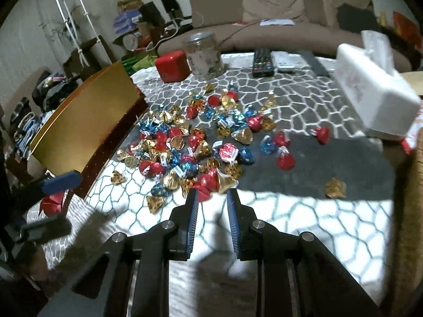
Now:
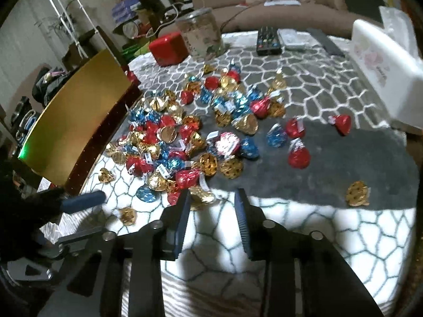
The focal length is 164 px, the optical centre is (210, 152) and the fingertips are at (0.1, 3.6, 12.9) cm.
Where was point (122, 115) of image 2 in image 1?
[131, 124]
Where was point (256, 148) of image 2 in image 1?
[252, 155]
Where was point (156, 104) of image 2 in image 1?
[164, 117]
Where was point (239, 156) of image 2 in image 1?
[239, 161]
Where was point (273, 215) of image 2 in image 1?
[265, 205]
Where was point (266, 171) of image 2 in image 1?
[260, 172]
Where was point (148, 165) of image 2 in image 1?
[162, 167]
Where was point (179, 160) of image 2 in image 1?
[191, 164]
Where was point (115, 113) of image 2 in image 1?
[124, 122]
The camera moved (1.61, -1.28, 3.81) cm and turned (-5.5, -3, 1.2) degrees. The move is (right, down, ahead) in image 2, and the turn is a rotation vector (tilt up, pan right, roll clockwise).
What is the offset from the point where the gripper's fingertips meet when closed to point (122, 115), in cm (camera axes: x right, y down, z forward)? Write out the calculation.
Same point in image 1: (131, 124)
Lens distortion: too large to triangulate
Depth ≈ 27.9 cm
Right of the camera ≈ -17.0 cm
Down from the camera ≈ -7.2 cm
From the fingertips = (right, down, depth) - fingertips = (-17.0, -7.2, 27.9) - (0.1, 3.6, 12.9) = (-17.1, -10.8, 15.0) cm
Between the fingers? no
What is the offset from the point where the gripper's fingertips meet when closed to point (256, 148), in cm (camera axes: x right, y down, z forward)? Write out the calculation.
Same point in image 1: (252, 155)
Lens distortion: small
With the camera's turn undone = (252, 155) rotated by (5.5, 3, -1.2) degrees = (261, 138)
Parallax in y = 138 - 148 = -10 px
Pixels from centre = 138 - 152 = -14 px
Depth = (focal length · move down - pixels from centre · move ahead) / parallax = (164 · (-1.28) - (-14) · 3.81) / (-10) = (-209.92 - (-53.34)) / (-10) = -156.58 / (-10) = 15.7 cm
Right of the camera = (x - centre x) · depth / focal length = (256 - 210) · 15.7 / 164 = 4.4 cm
Down from the camera = (y - centre y) · depth / focal length = (148 - 152) · 15.7 / 164 = -0.4 cm
From the fingertips = (right, down, depth) - fingertips = (4.4, -0.4, 15.7) - (0.1, 3.6, 12.9) = (4.3, -4.0, 2.8) cm
Between the fingers? no
